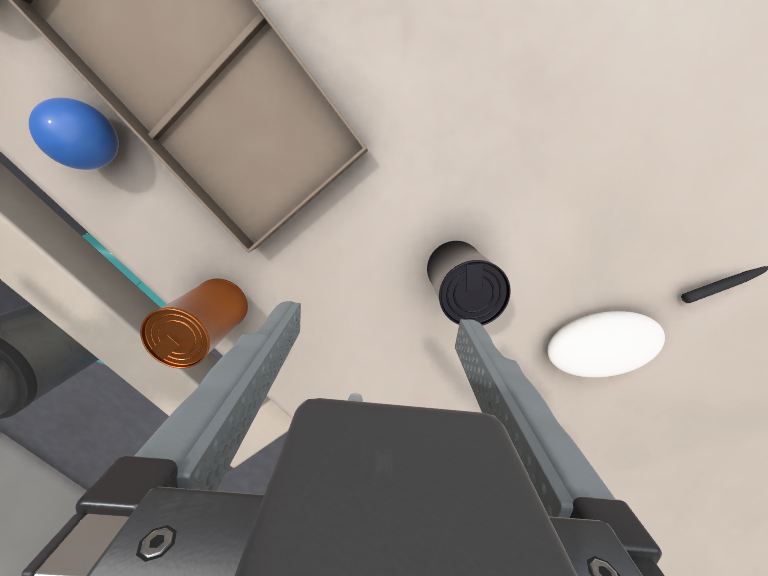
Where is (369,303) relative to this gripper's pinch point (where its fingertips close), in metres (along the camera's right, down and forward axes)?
(-0.015, -0.001, 0.212)

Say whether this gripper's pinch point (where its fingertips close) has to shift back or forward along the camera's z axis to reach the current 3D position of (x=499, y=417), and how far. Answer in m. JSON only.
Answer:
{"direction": "back", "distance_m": 0.059}

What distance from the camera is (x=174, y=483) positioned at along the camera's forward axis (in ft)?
0.22

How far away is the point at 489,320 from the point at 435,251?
0.10 m

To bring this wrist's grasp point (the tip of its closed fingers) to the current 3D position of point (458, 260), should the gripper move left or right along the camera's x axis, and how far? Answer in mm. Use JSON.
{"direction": "right", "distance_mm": 68}

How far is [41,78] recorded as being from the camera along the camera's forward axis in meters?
0.31

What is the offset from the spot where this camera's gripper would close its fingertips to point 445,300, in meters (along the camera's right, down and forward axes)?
(0.056, -0.008, 0.118)

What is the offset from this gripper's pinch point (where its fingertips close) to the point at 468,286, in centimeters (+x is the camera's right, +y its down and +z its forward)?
(7.5, -2.1, 11.1)

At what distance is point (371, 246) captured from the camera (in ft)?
1.17

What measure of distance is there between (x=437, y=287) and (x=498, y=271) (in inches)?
2.13

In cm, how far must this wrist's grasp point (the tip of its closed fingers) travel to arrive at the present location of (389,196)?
20.8

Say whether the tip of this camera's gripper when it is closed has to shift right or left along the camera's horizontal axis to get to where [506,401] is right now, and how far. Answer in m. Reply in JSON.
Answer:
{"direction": "right", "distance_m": 0.042}

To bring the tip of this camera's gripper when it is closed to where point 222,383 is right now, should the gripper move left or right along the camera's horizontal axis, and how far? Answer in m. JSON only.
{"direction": "left", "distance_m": 0.046}

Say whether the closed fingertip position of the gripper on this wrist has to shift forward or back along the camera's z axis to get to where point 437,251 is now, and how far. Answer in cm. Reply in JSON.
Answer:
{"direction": "forward", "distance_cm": 18.0}

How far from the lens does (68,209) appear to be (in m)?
0.35

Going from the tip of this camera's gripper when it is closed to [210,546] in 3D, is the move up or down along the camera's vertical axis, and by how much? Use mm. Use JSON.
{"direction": "down", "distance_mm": 18}

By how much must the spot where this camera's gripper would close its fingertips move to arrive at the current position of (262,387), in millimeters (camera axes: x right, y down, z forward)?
(-40, 15, -54)

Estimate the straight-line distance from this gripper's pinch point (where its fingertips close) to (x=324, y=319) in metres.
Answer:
0.23

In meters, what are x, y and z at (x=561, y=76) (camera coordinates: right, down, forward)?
(0.166, -0.198, 0.304)

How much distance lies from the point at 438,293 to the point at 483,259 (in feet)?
0.16
